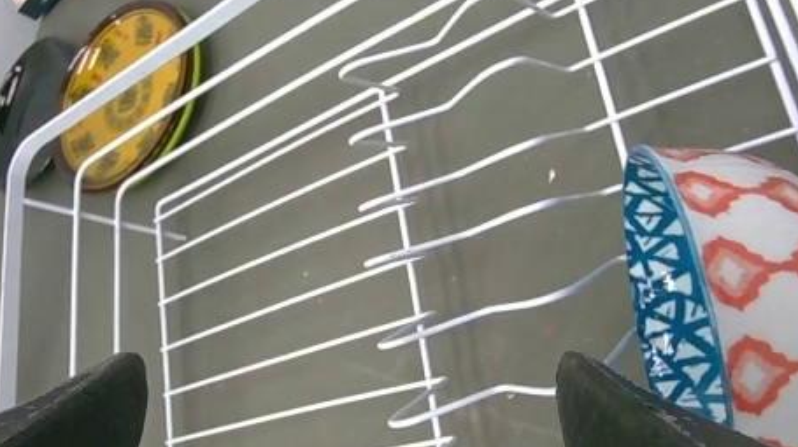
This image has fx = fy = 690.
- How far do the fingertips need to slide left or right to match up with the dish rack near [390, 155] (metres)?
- Roughly 0.017m to the right for the dish rack near [390, 155].
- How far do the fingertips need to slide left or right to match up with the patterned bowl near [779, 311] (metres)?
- Roughly 0.097m to the right for the patterned bowl near [779, 311].
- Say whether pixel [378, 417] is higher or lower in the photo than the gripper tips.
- In the photo, pixel [378, 417] appears lower than the gripper tips.
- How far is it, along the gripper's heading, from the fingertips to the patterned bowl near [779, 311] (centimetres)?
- Roughly 1.2cm.
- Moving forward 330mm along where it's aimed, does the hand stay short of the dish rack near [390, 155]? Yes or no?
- no
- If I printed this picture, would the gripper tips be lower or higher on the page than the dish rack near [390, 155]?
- The gripper tips are lower in the picture.
